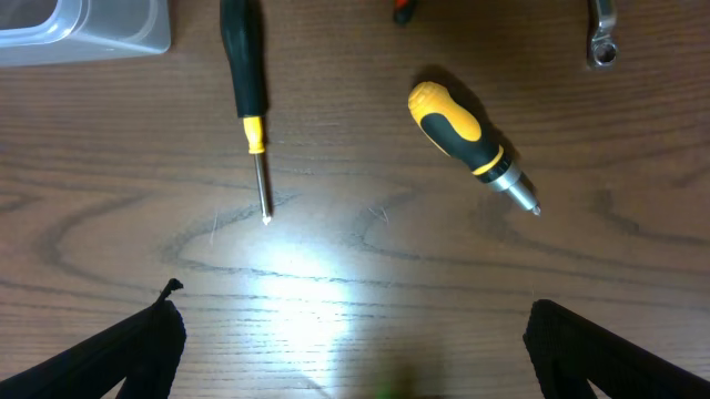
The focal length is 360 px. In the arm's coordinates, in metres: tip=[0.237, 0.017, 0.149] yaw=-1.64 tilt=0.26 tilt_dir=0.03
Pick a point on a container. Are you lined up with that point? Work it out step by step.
Container: pixel (56, 31)
Where the gripper would land: (358, 208)
Gap right in the image: about -0.124 m
Gap up in the image: about 0.093 m
Image right, in the arm's axes = (cos(yaw), sin(yaw)) = (cos(-1.64), sin(-1.64)) = (-0.069, -0.998)
Image up, in the arm's axes = (-sin(yaw), cos(yaw)) = (0.998, -0.069)
Move = gap right * image right + gap up * image up = -0.124 * (-0.069, -0.998) + 0.093 * (0.998, -0.069) = (0.101, 0.117) m
Target = tip + move = (0.237, 0.017) + (0.101, 0.117) = (0.338, 0.134) m
Length of the move = sqrt(0.101^2 + 0.117^2) = 0.155 m
Lined up (within 0.02 m)? 0.155 >= 0.02, so no
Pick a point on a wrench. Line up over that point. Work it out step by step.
Wrench: pixel (602, 50)
Where the gripper would land: (358, 208)
Gap right in the image: about 0.152 m
Gap up in the image: about 0.105 m
Image right, in the arm's axes = (cos(yaw), sin(yaw)) = (cos(-1.64), sin(-1.64)) = (-0.069, -0.998)
Image up, in the arm's axes = (-sin(yaw), cos(yaw)) = (0.998, -0.069)
Move = gap right * image right + gap up * image up = 0.152 * (-0.069, -0.998) + 0.105 * (0.998, -0.069) = (0.094, -0.159) m
Target = tip + move = (0.237, 0.017) + (0.094, -0.159) = (0.331, -0.142) m
Length of the move = sqrt(0.094^2 + (-0.159)^2) = 0.185 m
Lined up before the move (within 0.02 m)? 0.185 >= 0.02, so no
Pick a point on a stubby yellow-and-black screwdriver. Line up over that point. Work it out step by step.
Stubby yellow-and-black screwdriver: pixel (447, 122)
Where the gripper would land: (358, 208)
Gap right in the image: about 0.052 m
Gap up in the image: about 0.059 m
Image right, in the arm's axes = (cos(yaw), sin(yaw)) = (cos(-1.64), sin(-1.64)) = (-0.069, -0.998)
Image up, in the arm's axes = (-sin(yaw), cos(yaw)) = (0.998, -0.069)
Move = gap right * image right + gap up * image up = 0.052 * (-0.069, -0.998) + 0.059 * (0.998, -0.069) = (0.055, -0.056) m
Target = tip + move = (0.237, 0.017) + (0.055, -0.056) = (0.292, -0.039) m
Length of the move = sqrt(0.055^2 + (-0.056)^2) = 0.078 m
Lined up before the move (within 0.02 m)? 0.078 >= 0.02, so no
